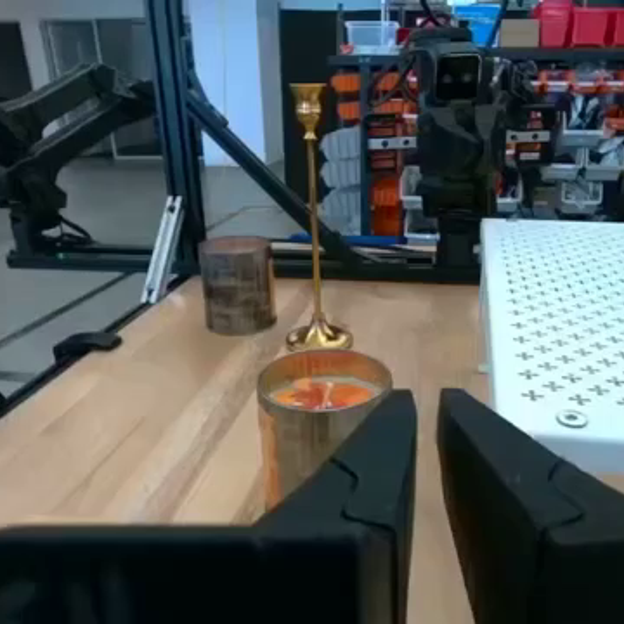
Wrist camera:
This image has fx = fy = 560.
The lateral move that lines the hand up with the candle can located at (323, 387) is 35 mm left.
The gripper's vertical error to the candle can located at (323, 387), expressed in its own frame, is 88 mm down.
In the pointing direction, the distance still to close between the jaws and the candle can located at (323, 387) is 177 mm.
